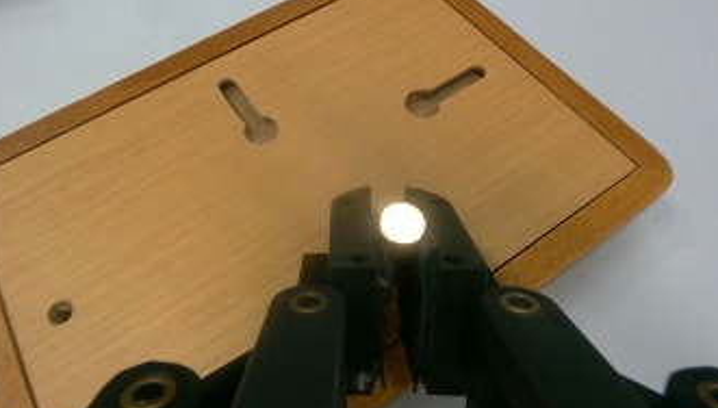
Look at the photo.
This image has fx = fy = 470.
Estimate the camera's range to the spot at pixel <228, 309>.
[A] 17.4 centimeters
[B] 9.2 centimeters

B

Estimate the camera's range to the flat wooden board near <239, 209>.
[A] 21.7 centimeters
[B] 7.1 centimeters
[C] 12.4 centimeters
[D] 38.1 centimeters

C

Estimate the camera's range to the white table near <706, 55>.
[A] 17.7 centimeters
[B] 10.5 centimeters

A

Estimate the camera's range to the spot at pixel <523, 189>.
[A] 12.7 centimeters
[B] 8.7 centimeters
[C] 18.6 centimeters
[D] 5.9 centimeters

A

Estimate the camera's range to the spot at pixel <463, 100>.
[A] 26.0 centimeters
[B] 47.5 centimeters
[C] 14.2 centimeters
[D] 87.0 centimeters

C

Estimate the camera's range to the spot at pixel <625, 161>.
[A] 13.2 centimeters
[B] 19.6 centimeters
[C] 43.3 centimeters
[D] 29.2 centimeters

A

